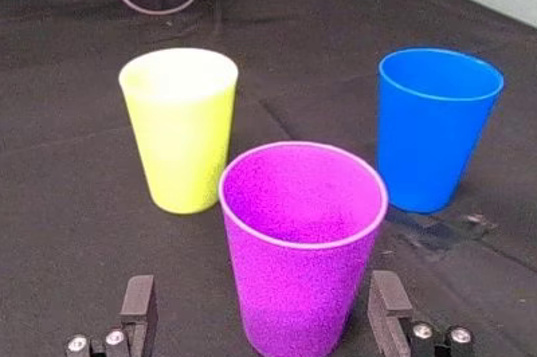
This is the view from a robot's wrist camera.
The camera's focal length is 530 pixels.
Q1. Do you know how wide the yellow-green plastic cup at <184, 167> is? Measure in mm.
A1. 52 millimetres

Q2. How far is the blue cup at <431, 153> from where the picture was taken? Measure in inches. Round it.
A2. Estimated at 11 inches.

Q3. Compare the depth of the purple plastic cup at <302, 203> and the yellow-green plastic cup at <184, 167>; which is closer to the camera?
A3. The purple plastic cup is the nearer one.

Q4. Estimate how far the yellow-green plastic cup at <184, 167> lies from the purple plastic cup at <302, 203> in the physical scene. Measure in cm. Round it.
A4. About 7 centimetres apart.

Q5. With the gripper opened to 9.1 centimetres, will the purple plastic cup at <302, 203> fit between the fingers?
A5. yep

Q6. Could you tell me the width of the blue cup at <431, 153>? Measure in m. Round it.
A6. Best guess: 0.05 metres.

